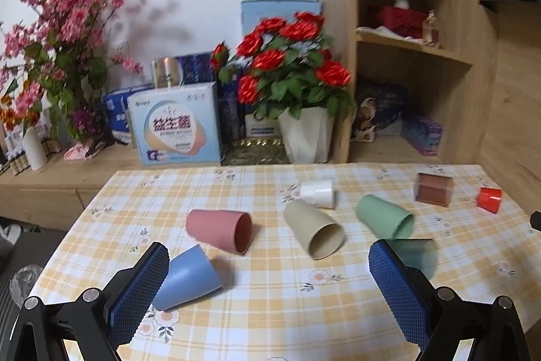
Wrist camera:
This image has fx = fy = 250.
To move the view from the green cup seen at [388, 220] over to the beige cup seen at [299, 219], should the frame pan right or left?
Left.
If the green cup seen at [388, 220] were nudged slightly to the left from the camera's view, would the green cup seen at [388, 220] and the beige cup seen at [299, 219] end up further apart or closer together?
Closer together.
